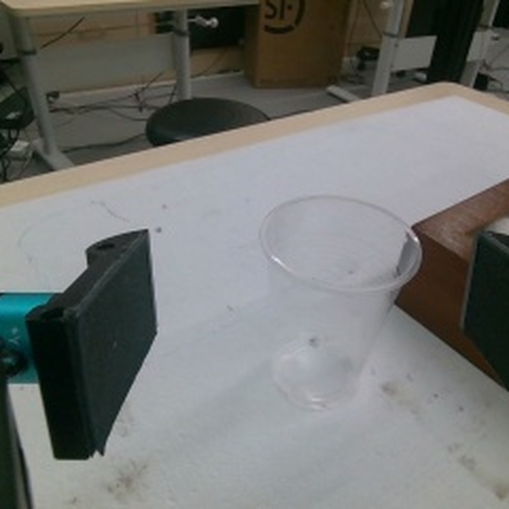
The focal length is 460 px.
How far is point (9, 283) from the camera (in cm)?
29.9
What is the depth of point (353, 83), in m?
2.818
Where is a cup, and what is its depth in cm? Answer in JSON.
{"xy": [340, 297], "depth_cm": 18.1}
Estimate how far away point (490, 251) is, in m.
0.095
